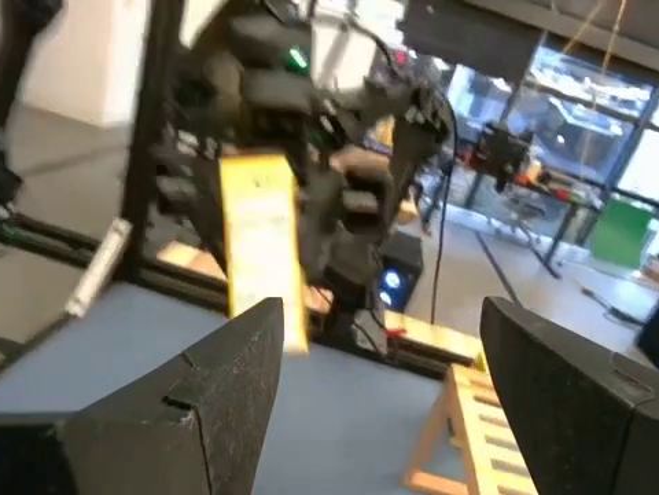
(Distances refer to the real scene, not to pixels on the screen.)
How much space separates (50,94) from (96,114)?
441 millimetres

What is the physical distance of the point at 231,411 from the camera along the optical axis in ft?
0.240

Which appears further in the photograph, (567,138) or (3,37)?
(567,138)

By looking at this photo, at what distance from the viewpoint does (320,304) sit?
82.0 cm

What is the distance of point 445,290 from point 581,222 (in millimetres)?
2311

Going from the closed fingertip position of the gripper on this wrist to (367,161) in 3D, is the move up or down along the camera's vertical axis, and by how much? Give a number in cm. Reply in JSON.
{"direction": "up", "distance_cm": 8.4}

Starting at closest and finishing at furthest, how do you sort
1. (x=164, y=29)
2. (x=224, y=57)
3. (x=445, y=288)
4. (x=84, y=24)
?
(x=224, y=57)
(x=164, y=29)
(x=445, y=288)
(x=84, y=24)

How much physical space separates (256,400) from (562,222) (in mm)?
5246

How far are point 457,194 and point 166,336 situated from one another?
179.83 inches

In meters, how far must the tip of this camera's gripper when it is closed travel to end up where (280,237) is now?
0.175

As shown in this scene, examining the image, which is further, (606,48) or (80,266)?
(606,48)

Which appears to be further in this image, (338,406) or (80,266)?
(80,266)

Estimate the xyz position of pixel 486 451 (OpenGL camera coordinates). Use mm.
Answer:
(133, -172, -372)

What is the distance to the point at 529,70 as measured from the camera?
13.459ft

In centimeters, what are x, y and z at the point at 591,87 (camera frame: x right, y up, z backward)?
(248.0, 151.6, -409.3)

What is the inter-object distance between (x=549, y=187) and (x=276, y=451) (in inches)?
168.20

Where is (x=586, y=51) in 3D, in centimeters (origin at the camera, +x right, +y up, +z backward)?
(239.0, 181.5, -400.2)

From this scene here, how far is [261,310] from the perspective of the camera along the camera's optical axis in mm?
98

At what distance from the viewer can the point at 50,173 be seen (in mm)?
3037

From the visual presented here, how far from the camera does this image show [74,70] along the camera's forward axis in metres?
3.891

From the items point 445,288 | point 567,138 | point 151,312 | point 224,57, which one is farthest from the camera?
point 567,138

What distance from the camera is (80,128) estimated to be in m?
4.099

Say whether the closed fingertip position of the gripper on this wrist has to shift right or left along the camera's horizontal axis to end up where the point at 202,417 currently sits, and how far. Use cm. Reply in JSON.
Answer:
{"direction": "left", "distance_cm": 3.3}

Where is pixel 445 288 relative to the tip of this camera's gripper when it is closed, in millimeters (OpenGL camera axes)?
(857, -286, -3223)

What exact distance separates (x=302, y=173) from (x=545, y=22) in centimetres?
459.1

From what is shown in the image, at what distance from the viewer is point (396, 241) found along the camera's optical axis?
2409 millimetres

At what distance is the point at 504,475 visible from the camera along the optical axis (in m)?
0.353
